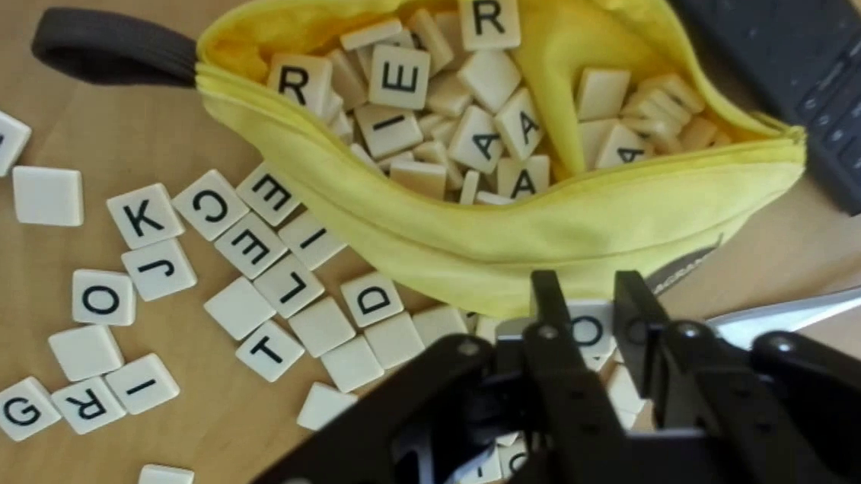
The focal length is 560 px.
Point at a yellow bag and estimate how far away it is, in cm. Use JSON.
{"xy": [601, 243], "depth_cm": 18.1}
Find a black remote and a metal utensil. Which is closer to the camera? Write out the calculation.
Black remote: at (827, 76), depth ≈ 20.6 cm
Metal utensil: at (827, 313), depth ≈ 25.3 cm
Comparison: 20.6 < 25.3
Closer: black remote
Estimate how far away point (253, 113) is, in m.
0.149
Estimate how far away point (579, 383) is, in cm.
10.1
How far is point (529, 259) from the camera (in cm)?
17.8
